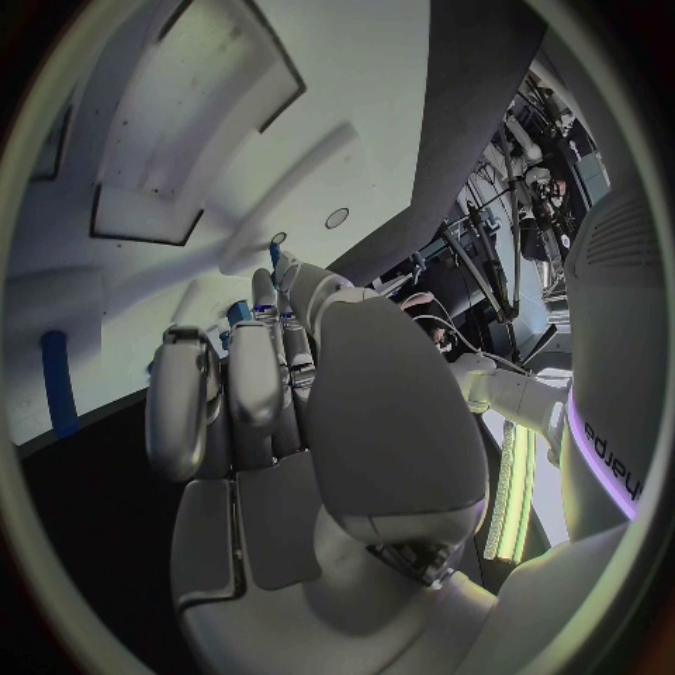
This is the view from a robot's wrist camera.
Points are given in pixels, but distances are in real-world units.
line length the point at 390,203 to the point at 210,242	18 centimetres
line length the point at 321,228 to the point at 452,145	15 centimetres
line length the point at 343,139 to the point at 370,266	36 centimetres
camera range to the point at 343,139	8 centimetres
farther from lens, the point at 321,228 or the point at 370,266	the point at 370,266
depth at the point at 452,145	13 centimetres
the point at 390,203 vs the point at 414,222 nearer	the point at 390,203
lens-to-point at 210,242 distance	9 centimetres
